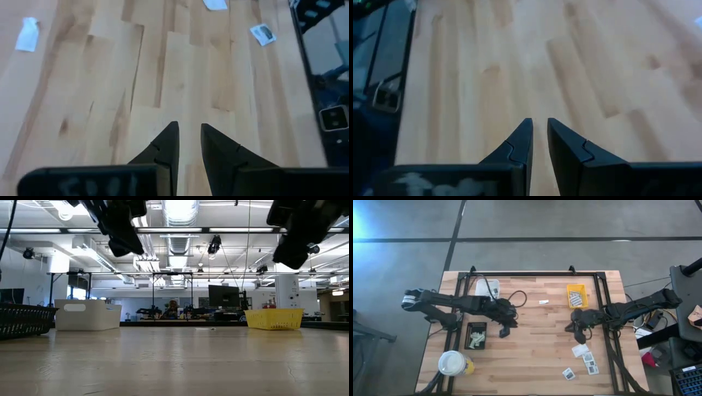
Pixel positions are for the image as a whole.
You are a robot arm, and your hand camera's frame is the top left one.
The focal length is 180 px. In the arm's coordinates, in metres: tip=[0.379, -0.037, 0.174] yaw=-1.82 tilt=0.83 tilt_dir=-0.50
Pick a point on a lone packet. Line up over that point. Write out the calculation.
Lone packet: pixel (26, 35)
Spot straight below the gripper: (153, 160)
Gap right in the image ≈ -0.203 m
Gap up in the image ≈ 0.170 m
Image right, in the arm's axes = (cos(yaw), sin(yaw)) = (cos(-1.82), sin(-1.82)) = (-0.247, -0.969)
Image up, in the arm's axes = (-sin(yaw), cos(yaw)) = (0.969, -0.247)
Move = gap right · image right + gap up · image up = -0.203 · (-0.247, -0.969) + 0.170 · (0.969, -0.247) = (0.215, 0.155) m
Target = tip + move = (0.379, -0.037) + (0.215, 0.155) = (0.594, 0.118) m
Distance to move = √(0.215² + 0.155²) = 0.265 m
Lined up to begin with (within 0.02 m)? 0.265 ≥ 0.02, so no
